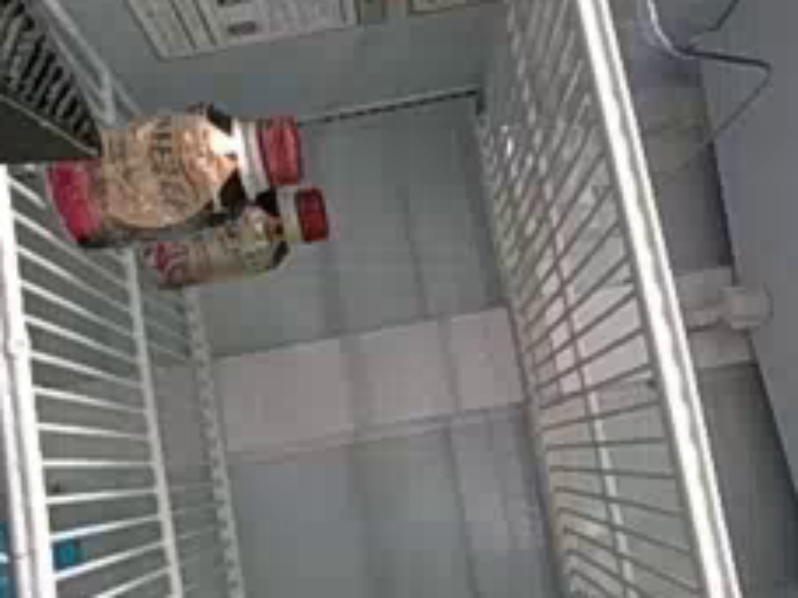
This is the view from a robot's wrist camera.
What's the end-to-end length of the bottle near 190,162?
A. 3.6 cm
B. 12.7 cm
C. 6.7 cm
B. 12.7 cm
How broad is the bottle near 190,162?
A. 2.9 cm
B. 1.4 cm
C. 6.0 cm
C. 6.0 cm
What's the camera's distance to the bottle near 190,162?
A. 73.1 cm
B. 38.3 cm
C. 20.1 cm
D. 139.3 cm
B. 38.3 cm
